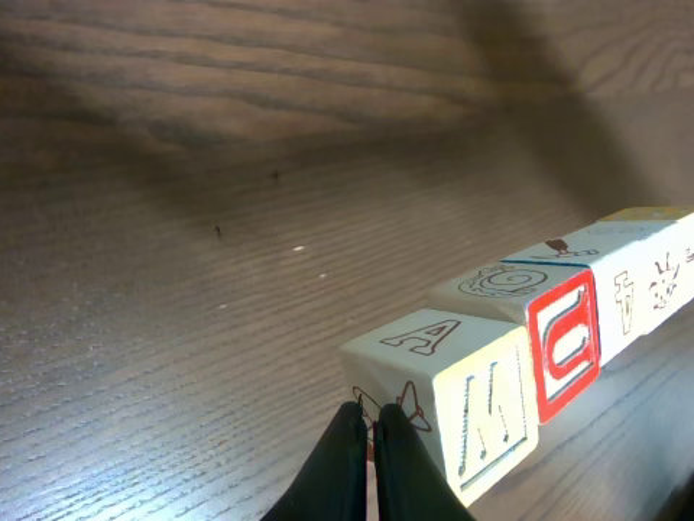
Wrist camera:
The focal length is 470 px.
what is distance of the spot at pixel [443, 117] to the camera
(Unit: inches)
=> The camera is 11.6 inches from the spot at pixel [443, 117].
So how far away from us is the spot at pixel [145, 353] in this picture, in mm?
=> Close to 187 millimetres.
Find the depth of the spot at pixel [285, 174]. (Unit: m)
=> Estimated at 0.228 metres.
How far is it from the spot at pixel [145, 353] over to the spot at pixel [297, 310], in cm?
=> About 6.8 centimetres apart.
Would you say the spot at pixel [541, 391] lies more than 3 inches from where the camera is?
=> Yes.
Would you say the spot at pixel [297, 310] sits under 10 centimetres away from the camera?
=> No.
